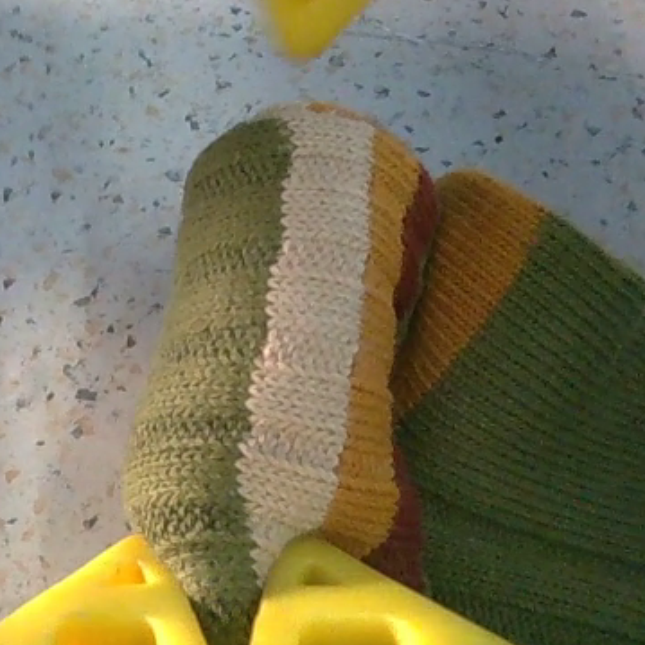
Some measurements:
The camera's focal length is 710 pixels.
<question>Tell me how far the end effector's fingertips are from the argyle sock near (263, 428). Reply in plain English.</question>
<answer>The gap is 0.026 m.</answer>
